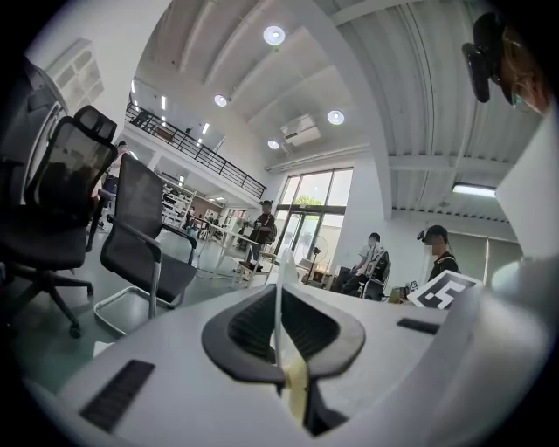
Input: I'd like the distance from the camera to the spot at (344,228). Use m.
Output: 3.748 m.
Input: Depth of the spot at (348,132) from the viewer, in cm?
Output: 403.5 cm.
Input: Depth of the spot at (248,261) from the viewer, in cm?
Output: 189.0 cm.
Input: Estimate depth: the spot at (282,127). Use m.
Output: 4.702 m.
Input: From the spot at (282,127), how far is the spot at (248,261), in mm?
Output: 5215 mm.
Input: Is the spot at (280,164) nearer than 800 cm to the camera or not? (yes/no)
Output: Yes.
